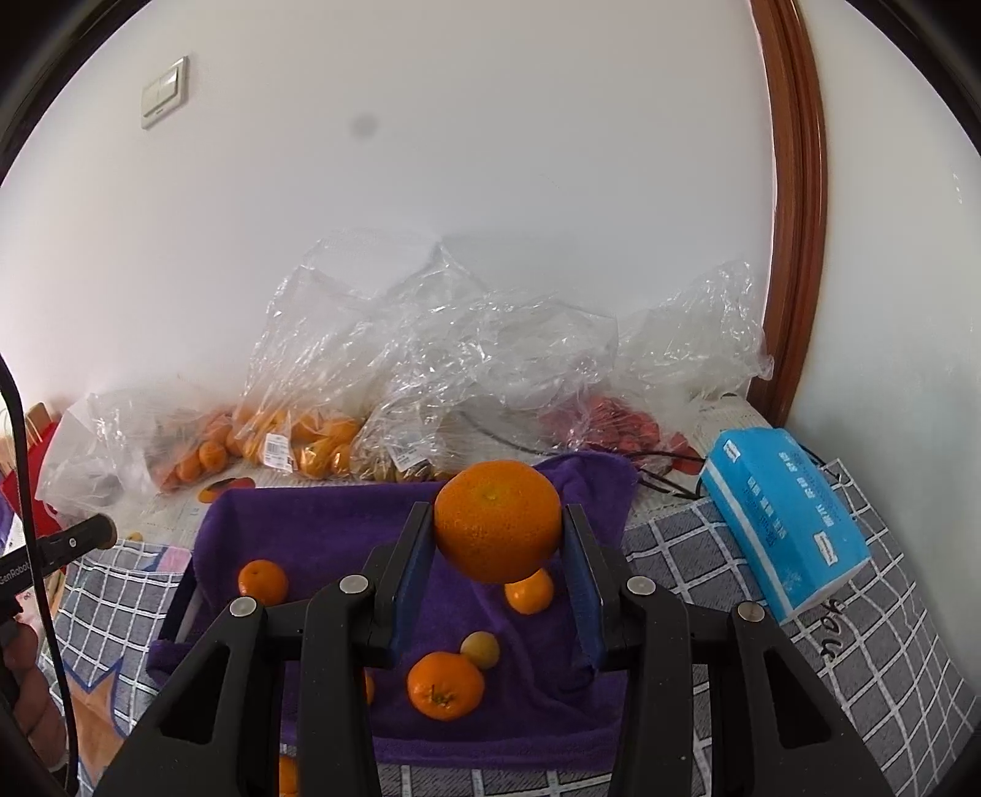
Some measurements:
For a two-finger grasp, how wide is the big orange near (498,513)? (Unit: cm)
3.7 cm, roughly.

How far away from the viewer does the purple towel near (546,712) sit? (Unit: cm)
Roughly 16.8 cm from the viewpoint.

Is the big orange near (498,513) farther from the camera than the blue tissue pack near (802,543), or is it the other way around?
I think the blue tissue pack.

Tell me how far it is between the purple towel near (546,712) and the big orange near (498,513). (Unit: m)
About 0.162 m, straight-line.

